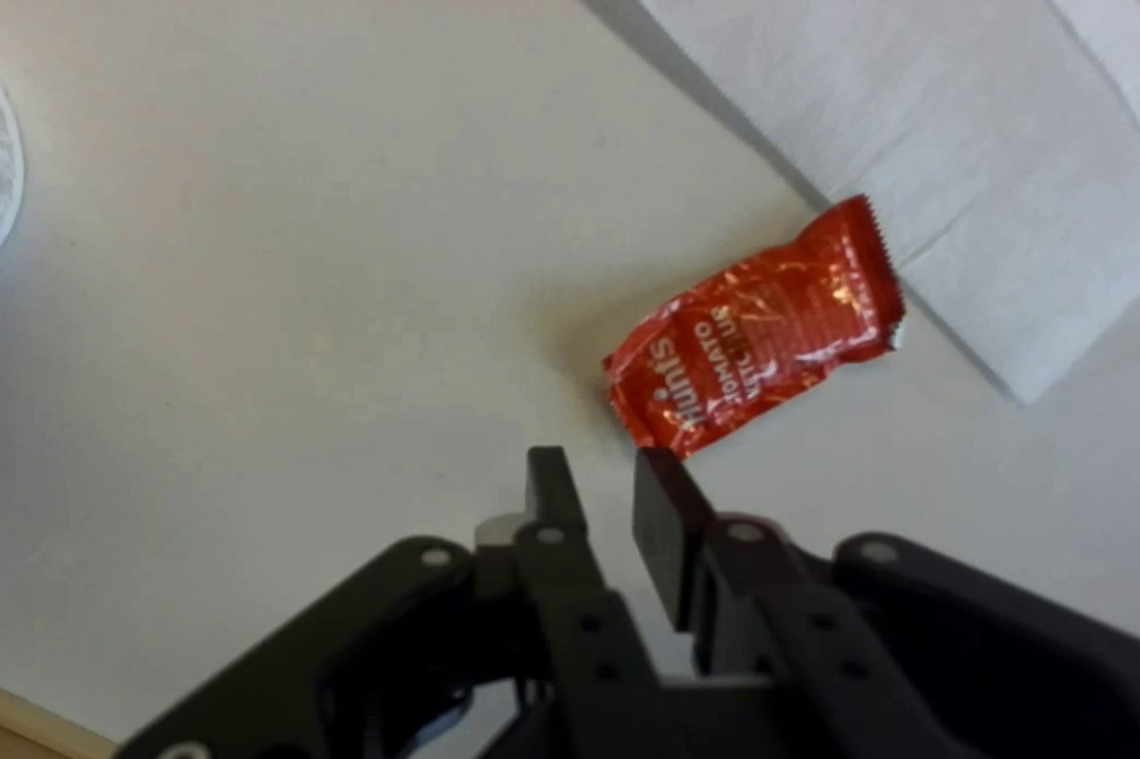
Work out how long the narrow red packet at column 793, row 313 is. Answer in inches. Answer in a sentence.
Tip to tip, the narrow red packet at column 793, row 313 measures about 2.7 inches.
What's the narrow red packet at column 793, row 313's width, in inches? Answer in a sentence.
For the narrow red packet at column 793, row 313, the width is 1.3 inches.
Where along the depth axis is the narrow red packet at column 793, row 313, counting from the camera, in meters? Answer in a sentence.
Relative to the camera, the narrow red packet at column 793, row 313 sits at a depth of 0.182 meters.
